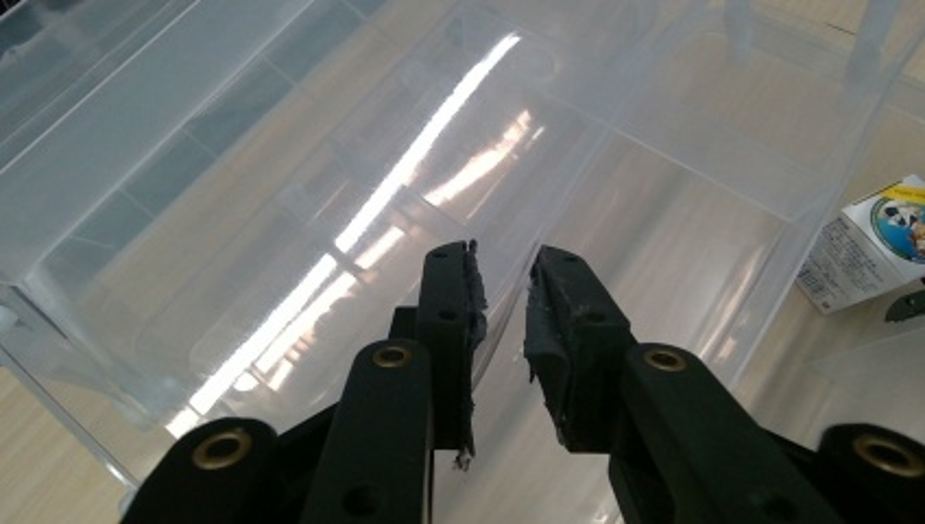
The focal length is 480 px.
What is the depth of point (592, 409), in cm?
8.0
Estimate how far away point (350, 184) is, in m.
0.351
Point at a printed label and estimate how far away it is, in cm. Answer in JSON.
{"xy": [867, 247], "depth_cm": 23.6}
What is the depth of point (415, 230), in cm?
33.4
